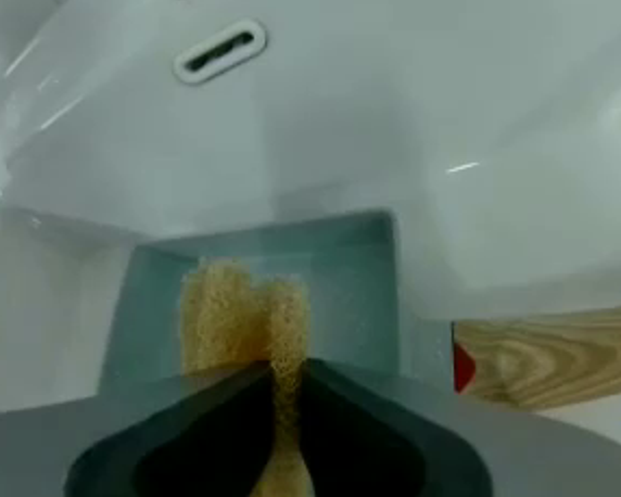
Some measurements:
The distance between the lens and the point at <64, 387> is 26.5 cm.
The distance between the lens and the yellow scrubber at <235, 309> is 11.4 cm.
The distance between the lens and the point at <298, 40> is 13.5 cm.
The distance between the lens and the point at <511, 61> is 13.4 cm.
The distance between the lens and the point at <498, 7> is 11.3 cm.
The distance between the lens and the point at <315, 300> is 20.3 cm.
